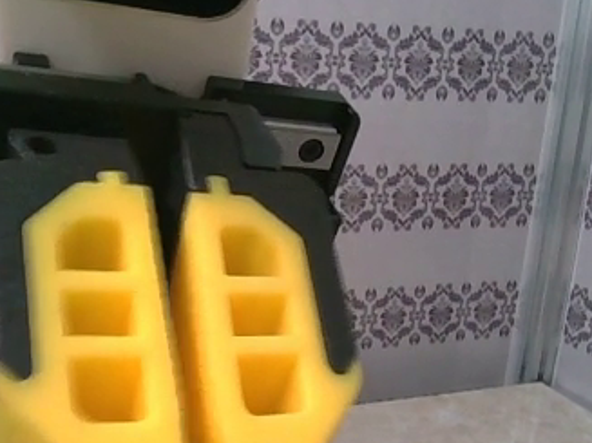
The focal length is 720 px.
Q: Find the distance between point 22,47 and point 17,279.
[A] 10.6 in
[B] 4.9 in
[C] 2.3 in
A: [C]
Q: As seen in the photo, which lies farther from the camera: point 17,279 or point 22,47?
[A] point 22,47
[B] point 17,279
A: [A]
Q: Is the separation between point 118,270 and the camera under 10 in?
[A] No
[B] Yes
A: [B]
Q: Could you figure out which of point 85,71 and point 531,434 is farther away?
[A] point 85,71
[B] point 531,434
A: [B]
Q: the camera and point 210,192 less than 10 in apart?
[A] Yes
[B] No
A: [A]
